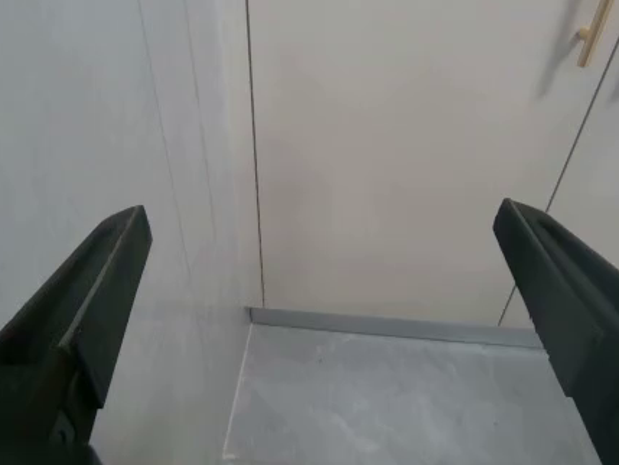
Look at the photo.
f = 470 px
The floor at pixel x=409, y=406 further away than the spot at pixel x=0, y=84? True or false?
True.
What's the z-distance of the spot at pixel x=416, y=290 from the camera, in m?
The camera is 0.764 meters from the spot at pixel x=416, y=290.
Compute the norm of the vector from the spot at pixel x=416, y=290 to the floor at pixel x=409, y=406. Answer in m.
0.210 meters
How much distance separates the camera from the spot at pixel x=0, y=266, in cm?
I'd say 21.9 centimeters.
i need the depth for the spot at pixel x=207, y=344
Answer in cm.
I'd say 61.0 centimeters.
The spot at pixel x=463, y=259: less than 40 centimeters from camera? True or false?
False.
